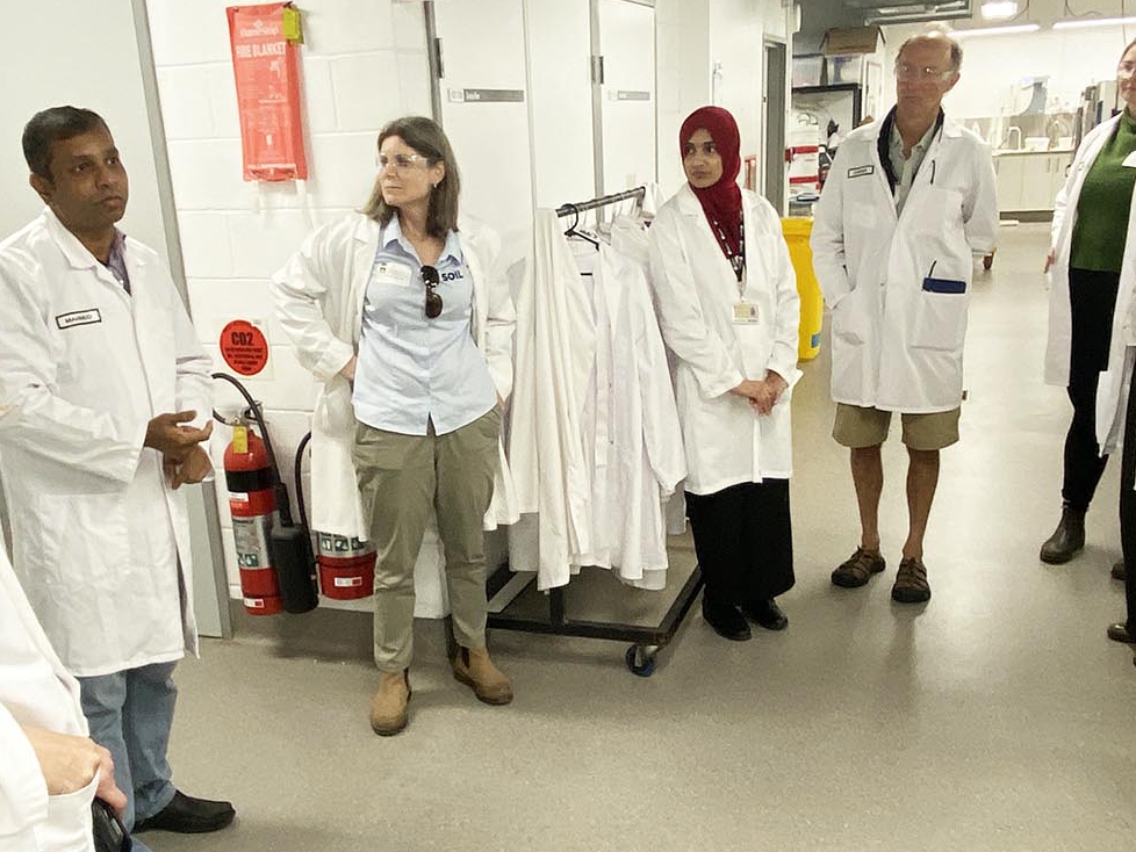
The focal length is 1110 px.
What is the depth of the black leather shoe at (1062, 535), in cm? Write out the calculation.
Edge pixels: (1082, 510), (1052, 565)
Actual size parallel to the image plane ≈ 22.8 cm
Size in pixels = √((1082 - 1052)² + (565 - 510)²) = 63 px
Depth = focal length × actual size / size in pixels = 1110 × 22.8 / 63 = 401.7 cm
